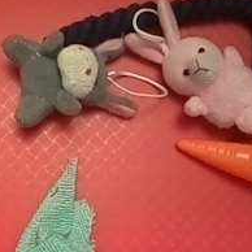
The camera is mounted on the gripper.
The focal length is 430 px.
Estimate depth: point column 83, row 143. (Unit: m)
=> 0.286 m
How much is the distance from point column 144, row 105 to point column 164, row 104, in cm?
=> 1.3 cm
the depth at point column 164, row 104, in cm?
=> 30.2 cm
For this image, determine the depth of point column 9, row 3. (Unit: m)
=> 0.298 m
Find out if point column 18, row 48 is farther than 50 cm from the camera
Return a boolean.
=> false
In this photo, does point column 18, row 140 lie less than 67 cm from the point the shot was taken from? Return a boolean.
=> true
